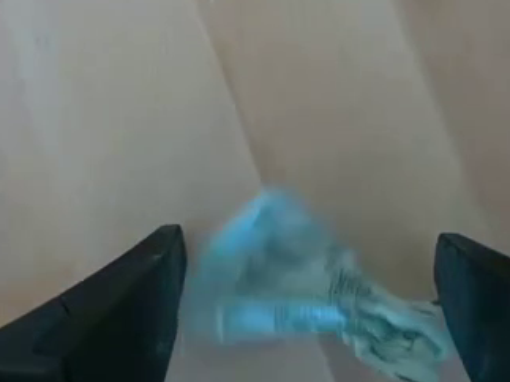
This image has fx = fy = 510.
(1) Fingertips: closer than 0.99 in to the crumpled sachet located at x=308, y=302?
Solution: yep
